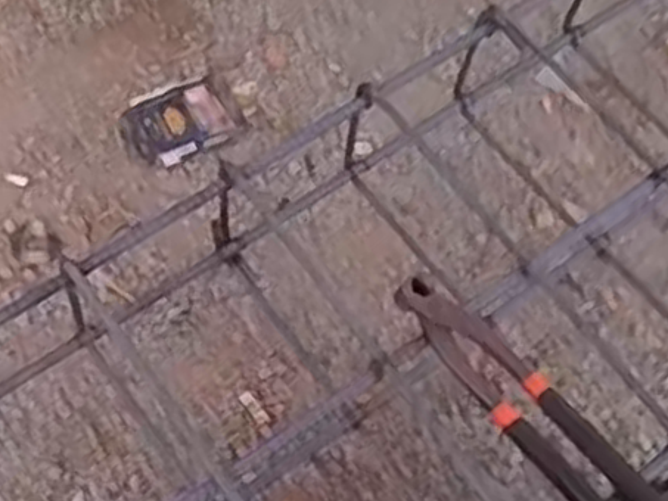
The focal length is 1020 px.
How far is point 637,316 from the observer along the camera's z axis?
0.996 metres

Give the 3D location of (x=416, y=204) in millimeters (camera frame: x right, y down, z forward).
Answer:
(84, -47, 1051)

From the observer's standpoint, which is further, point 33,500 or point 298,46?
point 298,46

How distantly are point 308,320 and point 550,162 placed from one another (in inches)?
12.27

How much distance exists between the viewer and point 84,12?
113.9cm

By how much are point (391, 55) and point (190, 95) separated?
229 mm

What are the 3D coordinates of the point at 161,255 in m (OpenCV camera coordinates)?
(-0.170, 0.005, 1.000)

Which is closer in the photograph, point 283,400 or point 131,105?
point 283,400

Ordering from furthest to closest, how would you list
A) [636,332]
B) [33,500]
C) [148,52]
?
1. [148,52]
2. [636,332]
3. [33,500]

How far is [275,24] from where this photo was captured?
115.2 centimetres

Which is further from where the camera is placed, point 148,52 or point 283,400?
point 148,52

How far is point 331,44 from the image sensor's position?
44.97 inches

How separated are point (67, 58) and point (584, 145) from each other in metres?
0.562

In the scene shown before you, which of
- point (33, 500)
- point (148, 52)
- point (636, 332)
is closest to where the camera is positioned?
point (33, 500)

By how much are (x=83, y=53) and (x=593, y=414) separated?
0.654 m

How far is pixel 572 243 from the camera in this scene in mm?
1006

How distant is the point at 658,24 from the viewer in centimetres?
117.2

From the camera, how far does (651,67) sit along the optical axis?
116.1 centimetres

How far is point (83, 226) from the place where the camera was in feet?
3.306

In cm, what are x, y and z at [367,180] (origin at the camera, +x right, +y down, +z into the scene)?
(3.5, -7.2, 106.2)

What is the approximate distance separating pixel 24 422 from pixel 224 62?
0.450 metres

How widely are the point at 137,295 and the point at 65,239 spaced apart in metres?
0.096

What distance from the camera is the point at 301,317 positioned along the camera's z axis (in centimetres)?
96.9
